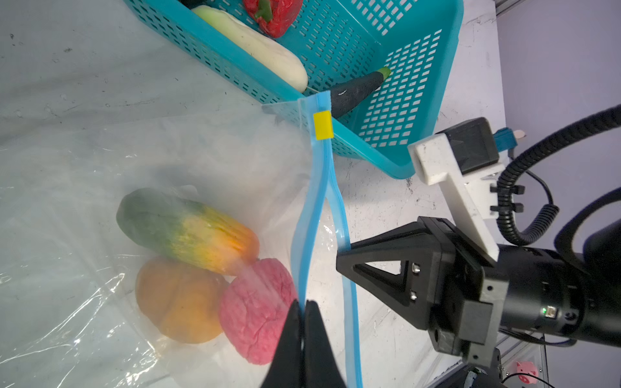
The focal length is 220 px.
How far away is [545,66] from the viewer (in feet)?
1.588

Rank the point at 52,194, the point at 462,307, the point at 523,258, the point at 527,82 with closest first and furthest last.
the point at 462,307
the point at 523,258
the point at 52,194
the point at 527,82

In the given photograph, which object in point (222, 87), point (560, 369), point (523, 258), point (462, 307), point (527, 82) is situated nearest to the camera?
point (462, 307)

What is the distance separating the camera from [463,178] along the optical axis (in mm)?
147

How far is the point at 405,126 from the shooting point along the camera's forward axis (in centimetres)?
25.7

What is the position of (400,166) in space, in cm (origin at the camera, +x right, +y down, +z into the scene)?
(10.2, -2.5, 23.3)

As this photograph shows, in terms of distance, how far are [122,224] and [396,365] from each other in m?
0.418

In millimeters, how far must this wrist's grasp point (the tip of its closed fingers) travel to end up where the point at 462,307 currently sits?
107

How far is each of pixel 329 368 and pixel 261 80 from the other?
0.170 meters

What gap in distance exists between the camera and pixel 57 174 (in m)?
0.193

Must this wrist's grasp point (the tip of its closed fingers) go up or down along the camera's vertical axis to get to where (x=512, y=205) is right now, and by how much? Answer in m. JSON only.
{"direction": "up", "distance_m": 0.041}

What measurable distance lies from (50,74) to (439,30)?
422mm

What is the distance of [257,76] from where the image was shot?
167 millimetres

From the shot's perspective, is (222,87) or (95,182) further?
(222,87)

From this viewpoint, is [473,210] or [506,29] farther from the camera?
[506,29]

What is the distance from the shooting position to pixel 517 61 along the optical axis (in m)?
0.517

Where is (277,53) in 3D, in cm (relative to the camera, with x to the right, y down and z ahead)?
(-2.9, -13.7, 23.2)

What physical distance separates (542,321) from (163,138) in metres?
0.342

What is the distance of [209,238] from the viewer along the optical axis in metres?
0.196

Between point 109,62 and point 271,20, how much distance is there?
0.550ft

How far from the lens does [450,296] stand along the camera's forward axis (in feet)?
0.494

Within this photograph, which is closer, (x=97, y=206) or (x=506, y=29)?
(x=97, y=206)

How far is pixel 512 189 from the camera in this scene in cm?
15.3

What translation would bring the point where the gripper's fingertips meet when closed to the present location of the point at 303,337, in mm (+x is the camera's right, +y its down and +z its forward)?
(0, -3, -18)

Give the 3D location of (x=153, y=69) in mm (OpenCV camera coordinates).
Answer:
(-157, -117, 226)

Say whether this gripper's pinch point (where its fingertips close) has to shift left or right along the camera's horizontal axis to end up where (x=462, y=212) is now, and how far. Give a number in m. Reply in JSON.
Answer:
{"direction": "right", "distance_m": 0.111}

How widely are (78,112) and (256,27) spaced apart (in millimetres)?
204
